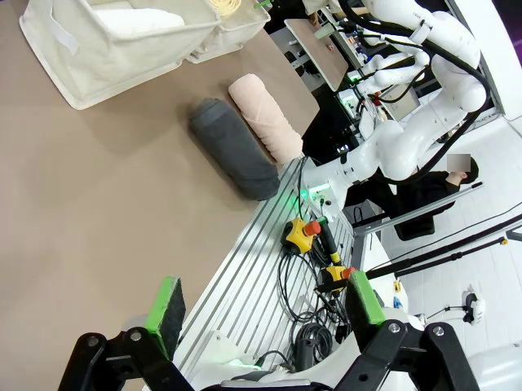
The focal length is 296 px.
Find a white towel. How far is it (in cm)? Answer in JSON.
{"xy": [138, 17], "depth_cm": 38.7}
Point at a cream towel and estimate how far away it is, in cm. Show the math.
Position in the image: (266, 118)
Edges: (238, 78), (294, 157)
Size in pixels = √((294 - 238)² + (157 - 78)²) = 97 px
Real size ≈ 21.4 cm
Depth = focal length × real size / size in pixels = 296 × 21.4 / 97 = 65.3 cm
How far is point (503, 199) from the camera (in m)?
2.345
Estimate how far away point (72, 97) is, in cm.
33.2
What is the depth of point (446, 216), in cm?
274.3
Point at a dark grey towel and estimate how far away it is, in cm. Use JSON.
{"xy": [231, 146], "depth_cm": 48.7}
